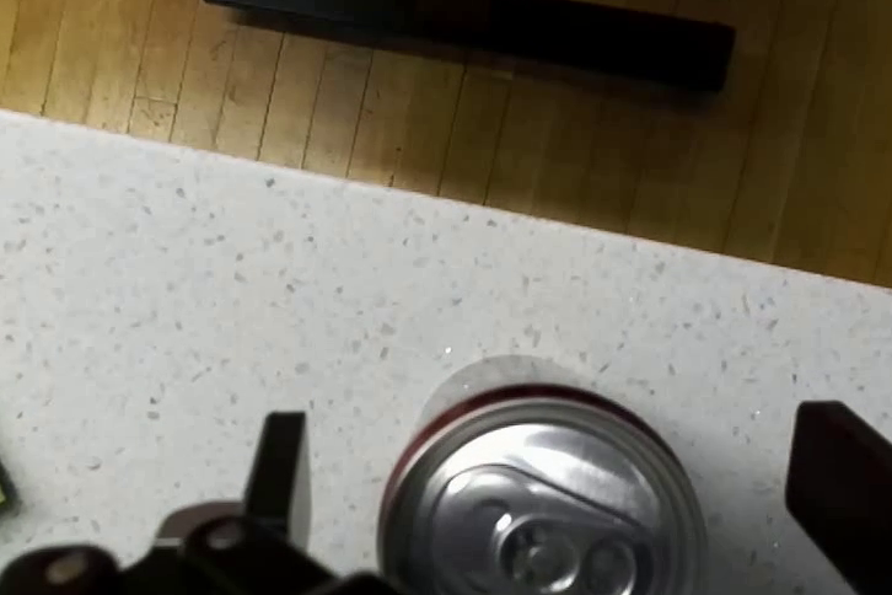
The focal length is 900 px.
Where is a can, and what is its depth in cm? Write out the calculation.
Pixel: (539, 512)
Edge pixels: (382, 499), (696, 499)
Apparent size = 696 − 382 = 314 px
Physical size ≈ 5.2 cm
Distance from the camera = focal length × physical size / apparent size = 900 × 5.2 / 314 = 14.9 cm
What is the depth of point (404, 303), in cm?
26.1
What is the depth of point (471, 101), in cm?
109.5
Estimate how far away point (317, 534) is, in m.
0.26
